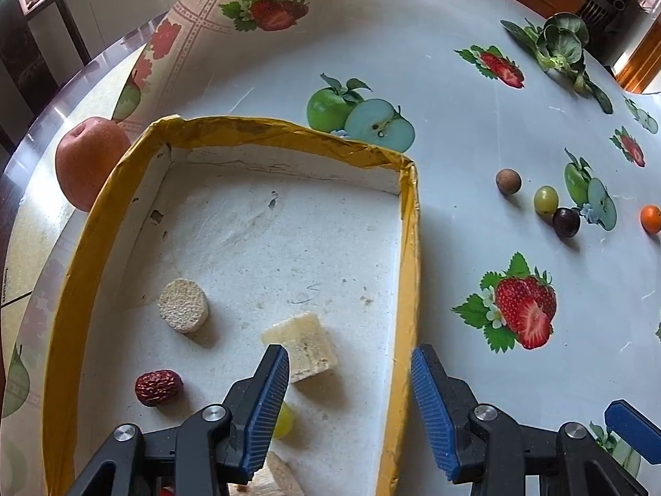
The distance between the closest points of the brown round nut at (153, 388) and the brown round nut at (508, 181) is 260 mm.
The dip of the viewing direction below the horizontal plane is 65 deg.
